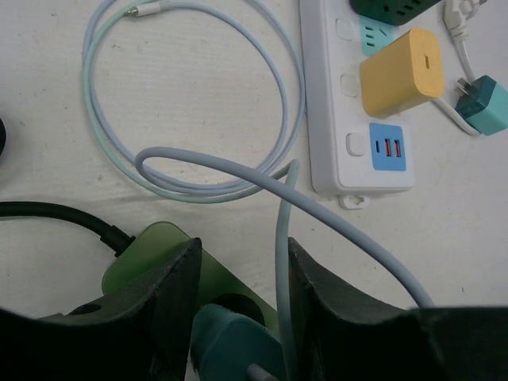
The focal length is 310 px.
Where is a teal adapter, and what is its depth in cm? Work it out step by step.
Pixel: (485, 105)
Edge pixels: (481, 76), (481, 133)
Span in the image = 133 − 76 = 57 px
True span ≈ 5.7 cm
Depth = focal length × true span / span in the image = 310 × 5.7 / 57 = 31.0 cm
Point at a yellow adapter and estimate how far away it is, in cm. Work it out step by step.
Pixel: (400, 72)
Edge pixels: (389, 44), (413, 106)
Span in the image = √((413 − 389)² + (106 − 44)²) = 66 px
True span ≈ 4.1 cm
Depth = focal length × true span / span in the image = 310 × 4.1 / 66 = 19.3 cm
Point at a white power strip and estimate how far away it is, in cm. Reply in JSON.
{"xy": [321, 119], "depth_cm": 21.0}
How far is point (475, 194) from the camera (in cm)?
31.3
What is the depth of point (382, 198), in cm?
25.4
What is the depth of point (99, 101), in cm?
16.8
